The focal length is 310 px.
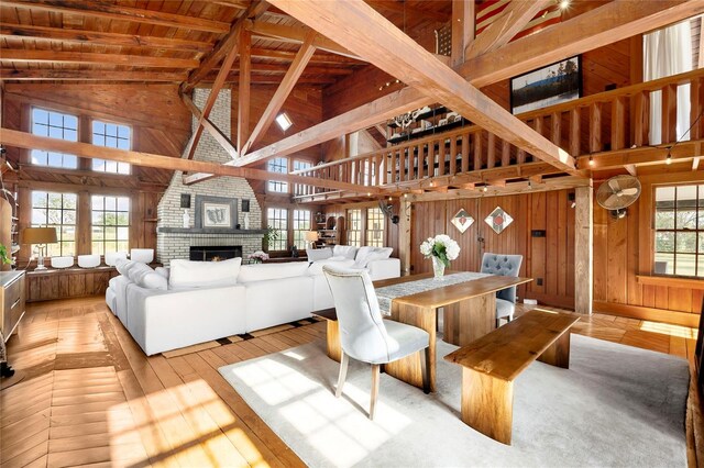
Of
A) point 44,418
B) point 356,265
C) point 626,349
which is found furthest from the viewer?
point 356,265

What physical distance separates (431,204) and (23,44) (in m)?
7.52

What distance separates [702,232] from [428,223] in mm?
4390

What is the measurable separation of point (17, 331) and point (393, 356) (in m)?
4.80

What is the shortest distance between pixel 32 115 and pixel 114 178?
1688 millimetres

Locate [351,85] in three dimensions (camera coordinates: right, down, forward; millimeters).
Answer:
(-17, -4678, 9648)

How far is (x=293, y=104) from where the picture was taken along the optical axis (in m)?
9.91

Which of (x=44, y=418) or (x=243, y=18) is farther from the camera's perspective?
(x=243, y=18)

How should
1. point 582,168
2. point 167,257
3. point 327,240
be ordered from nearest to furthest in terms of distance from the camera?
1. point 582,168
2. point 167,257
3. point 327,240

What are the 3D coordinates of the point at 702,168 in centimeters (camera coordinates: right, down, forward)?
(488, -91, 428)

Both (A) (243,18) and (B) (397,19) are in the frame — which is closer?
(A) (243,18)

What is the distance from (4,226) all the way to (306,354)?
4562 millimetres

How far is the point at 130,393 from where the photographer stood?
2465mm

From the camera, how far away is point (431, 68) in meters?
1.77

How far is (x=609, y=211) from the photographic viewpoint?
4973 millimetres

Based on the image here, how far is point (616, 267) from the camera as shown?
494cm

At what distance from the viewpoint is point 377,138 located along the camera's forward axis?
986 cm

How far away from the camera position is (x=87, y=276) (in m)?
6.04

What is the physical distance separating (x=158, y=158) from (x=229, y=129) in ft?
14.0

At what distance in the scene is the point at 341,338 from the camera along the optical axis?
2.37 meters

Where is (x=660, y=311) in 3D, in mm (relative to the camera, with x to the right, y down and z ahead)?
(4556, 1145, 4539)

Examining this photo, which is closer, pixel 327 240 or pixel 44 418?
pixel 44 418

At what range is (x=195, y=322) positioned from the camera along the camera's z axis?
3.42 m
